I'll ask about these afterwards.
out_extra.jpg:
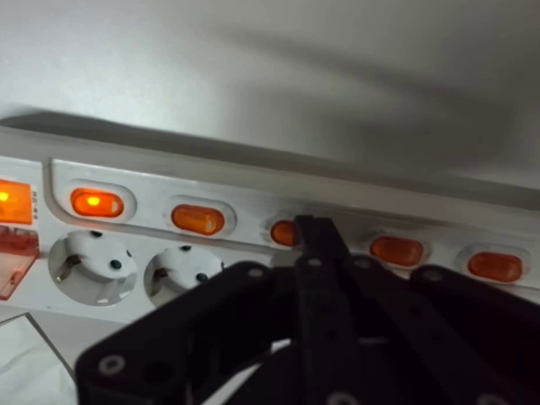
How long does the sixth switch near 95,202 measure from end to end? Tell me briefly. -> Probably 2.3 centimeters.
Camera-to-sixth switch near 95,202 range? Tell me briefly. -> Looks like 17.7 centimeters.
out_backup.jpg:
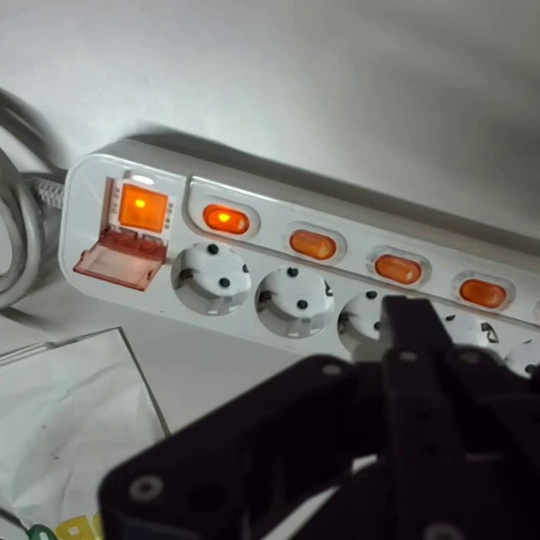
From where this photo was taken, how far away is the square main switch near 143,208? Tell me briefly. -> Roughly 25.9 centimeters.
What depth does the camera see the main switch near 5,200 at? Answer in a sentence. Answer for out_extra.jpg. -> Its depth is about 18.0 centimeters.
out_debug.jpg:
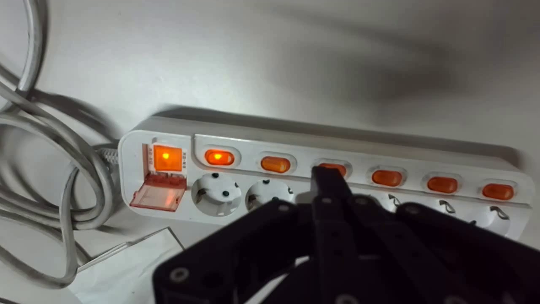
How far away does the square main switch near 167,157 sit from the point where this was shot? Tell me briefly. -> Looks like 23.5 centimeters.
